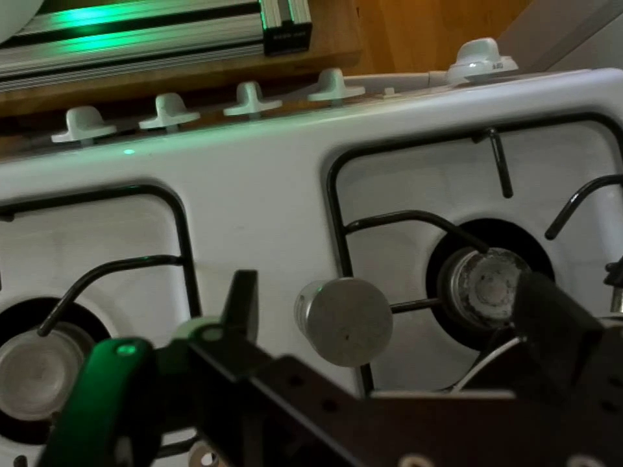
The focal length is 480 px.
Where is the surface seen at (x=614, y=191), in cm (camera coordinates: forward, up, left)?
(36.8, 3.2, -22.8)

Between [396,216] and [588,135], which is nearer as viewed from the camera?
[396,216]

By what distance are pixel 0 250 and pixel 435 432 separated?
0.34m

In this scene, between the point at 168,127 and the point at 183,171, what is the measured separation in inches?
2.52

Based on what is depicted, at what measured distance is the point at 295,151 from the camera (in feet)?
1.12

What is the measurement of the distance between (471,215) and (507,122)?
0.237ft

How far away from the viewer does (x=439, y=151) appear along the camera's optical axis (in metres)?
0.36

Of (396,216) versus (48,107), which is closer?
(396,216)

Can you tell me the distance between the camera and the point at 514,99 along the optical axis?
358 mm

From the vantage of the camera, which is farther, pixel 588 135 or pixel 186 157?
pixel 588 135

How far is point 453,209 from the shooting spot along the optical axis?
36.7 cm

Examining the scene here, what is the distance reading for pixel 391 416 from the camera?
81mm

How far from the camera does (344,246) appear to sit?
1.093ft

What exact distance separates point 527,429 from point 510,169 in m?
0.31

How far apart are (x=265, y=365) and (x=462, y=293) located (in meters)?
0.28

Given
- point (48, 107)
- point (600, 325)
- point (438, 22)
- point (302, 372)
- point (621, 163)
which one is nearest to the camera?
point (302, 372)

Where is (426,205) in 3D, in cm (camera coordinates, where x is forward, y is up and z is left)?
(36.4, 2.1, -8.6)

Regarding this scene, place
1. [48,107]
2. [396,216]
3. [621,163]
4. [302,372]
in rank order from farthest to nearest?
[48,107]
[621,163]
[396,216]
[302,372]

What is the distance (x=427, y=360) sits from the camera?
35.3cm

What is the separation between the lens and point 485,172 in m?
0.37

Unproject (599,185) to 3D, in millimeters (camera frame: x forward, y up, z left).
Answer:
(329, 33, -194)

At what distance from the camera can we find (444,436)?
8.4cm

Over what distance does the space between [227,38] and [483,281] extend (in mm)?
264
